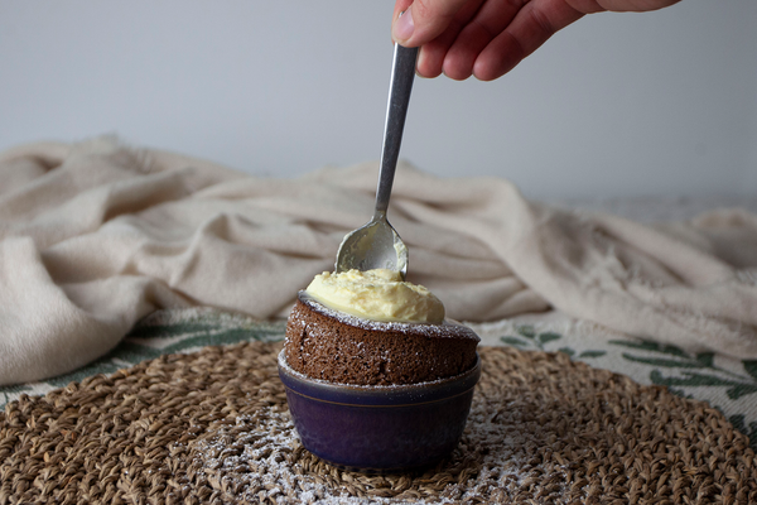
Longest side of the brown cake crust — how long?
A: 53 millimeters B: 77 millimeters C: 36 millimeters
B
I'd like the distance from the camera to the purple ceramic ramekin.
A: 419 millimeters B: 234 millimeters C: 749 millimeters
A
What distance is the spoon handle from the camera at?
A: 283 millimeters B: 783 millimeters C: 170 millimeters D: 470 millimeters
D
